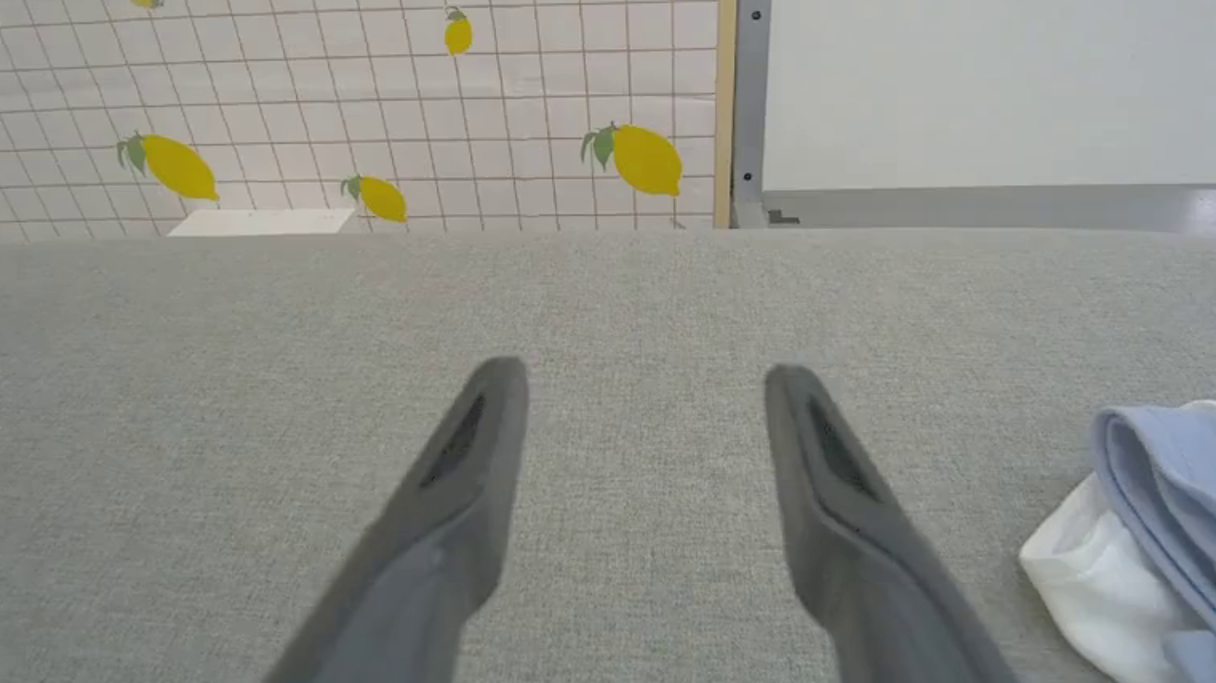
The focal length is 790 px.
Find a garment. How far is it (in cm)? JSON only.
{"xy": [1117, 611], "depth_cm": 21.6}
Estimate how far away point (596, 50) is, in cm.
89.3
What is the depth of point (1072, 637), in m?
0.22
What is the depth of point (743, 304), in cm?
38.5
